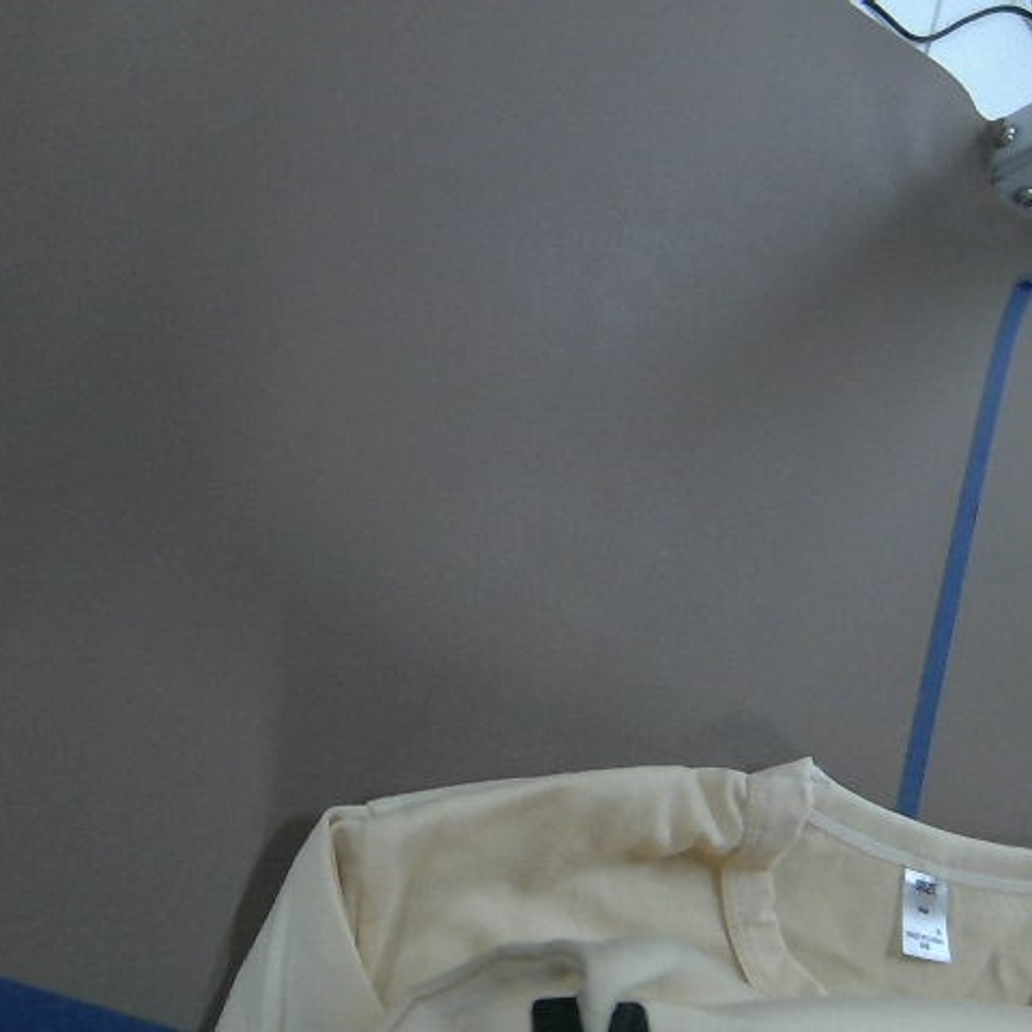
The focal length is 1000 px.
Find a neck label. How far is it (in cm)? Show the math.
Location: (921, 893)
Edges: (926, 876), (926, 959)
Size in the image = 959 - 876 = 83 px
Actual size ~ 2.6 cm
Depth = focal length * actual size / size in the image = 1000 * 2.6 / 83 = 31.3 cm
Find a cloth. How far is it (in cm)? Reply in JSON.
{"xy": [693, 893], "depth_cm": 28.9}
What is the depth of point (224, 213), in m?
0.258
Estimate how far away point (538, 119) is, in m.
0.309
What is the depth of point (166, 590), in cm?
23.7
